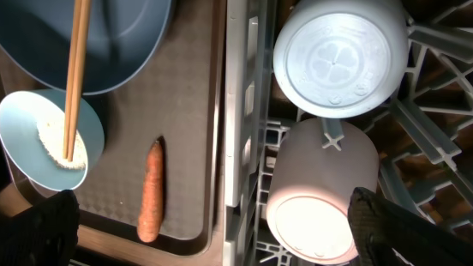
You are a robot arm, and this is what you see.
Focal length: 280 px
Splitting the picture with one vertical line so the carrot @ column 150, row 220 and the light blue cup @ column 27, row 106 land on different sides, which side gets the carrot @ column 150, row 220: right or left?
right

With the origin at the light blue cup @ column 27, row 106 and x increasing to the left in the image, is the carrot @ column 150, row 220's x coordinate negative or positive?
negative

With the camera turning leftward, would whatever is at the centre of the current view leave the shot earlier or later than the brown serving tray @ column 164, row 104?
earlier

